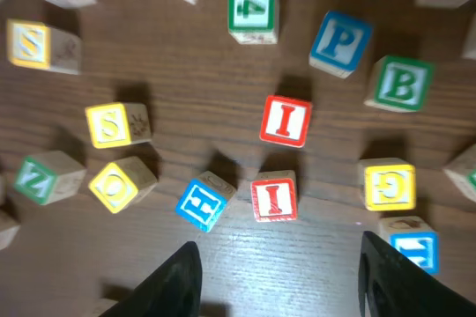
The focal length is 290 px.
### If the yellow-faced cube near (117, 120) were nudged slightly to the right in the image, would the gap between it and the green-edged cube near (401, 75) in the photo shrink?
Yes.

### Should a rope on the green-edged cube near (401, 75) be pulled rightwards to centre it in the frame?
No.

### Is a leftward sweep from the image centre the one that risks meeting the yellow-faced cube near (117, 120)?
Yes.

